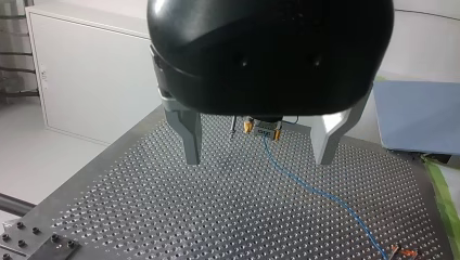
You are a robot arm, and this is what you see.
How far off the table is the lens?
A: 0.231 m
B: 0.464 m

B

